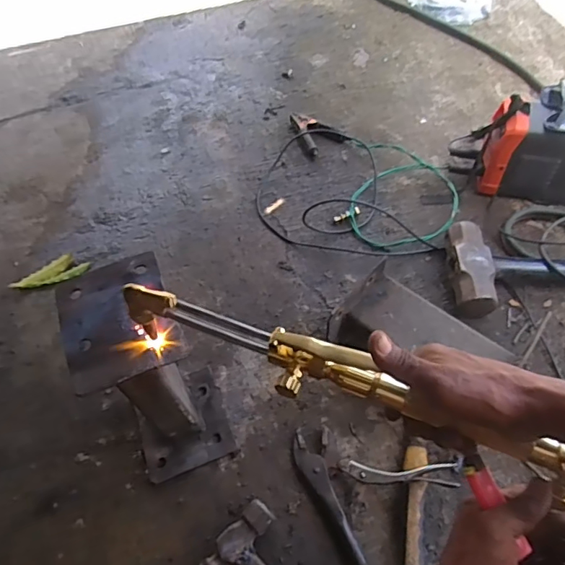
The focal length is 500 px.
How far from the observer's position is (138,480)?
706mm

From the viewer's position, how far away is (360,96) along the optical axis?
1146mm

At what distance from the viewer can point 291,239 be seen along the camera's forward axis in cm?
93.3

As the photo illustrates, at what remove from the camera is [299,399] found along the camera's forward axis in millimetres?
755

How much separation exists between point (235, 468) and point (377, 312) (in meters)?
0.298

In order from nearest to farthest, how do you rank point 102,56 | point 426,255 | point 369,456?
point 369,456 → point 426,255 → point 102,56

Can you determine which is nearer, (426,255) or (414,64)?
(426,255)

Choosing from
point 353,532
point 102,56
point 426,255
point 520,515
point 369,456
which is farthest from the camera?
point 102,56

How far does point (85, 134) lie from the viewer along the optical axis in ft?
3.684

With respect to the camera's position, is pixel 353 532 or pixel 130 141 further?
pixel 130 141

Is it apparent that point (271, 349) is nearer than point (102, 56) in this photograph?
Yes

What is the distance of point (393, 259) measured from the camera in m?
0.883

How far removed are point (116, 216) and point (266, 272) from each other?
13.12 inches

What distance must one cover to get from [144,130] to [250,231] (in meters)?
0.388

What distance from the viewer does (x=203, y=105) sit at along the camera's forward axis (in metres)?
1.171

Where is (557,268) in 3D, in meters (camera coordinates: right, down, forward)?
(0.445, -0.022, 0.808)

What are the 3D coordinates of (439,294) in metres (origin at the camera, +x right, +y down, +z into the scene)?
(0.266, 0.021, 0.846)

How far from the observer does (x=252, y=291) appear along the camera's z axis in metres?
0.878

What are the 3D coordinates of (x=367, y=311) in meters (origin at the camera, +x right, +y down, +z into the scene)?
(0.122, 0.041, 0.720)

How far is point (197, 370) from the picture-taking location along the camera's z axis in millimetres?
789

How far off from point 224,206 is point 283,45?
552 millimetres

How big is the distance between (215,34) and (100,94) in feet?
1.148

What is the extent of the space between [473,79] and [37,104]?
3.371ft
